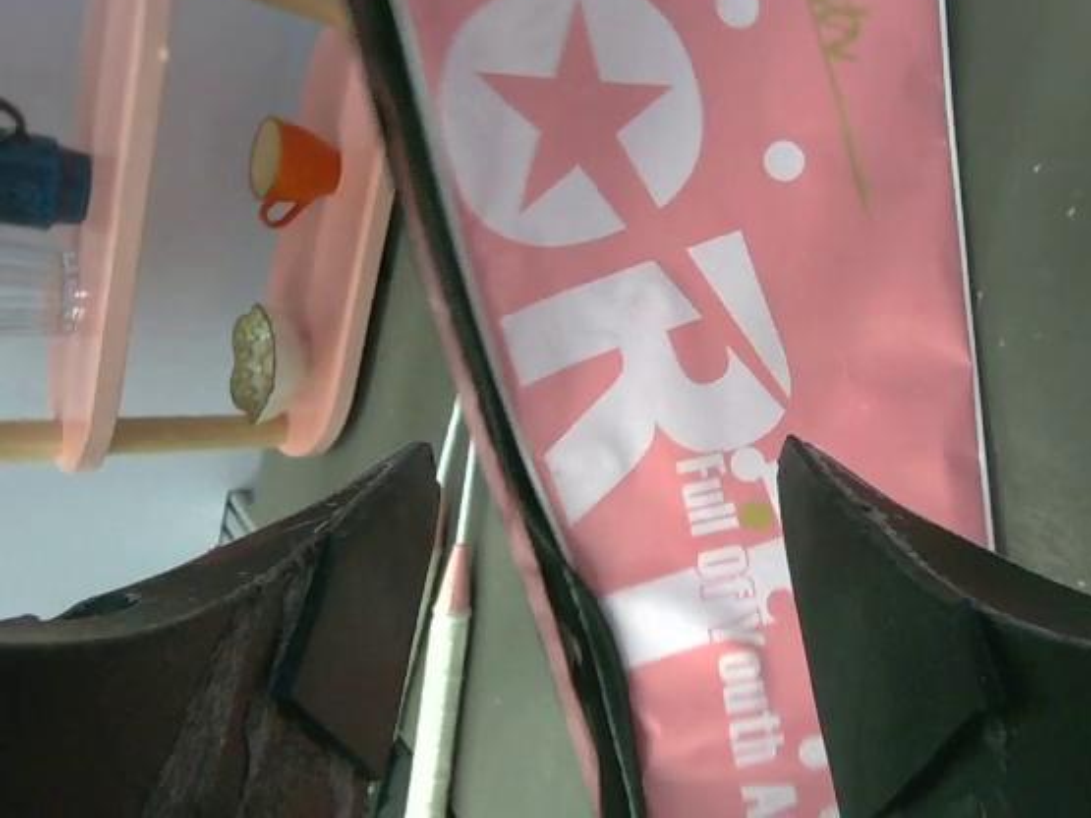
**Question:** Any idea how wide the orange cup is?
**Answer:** 0.06 metres

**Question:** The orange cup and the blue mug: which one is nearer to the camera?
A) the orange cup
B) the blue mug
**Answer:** B

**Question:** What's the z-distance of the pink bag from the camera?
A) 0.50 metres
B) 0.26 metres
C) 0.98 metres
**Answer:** B

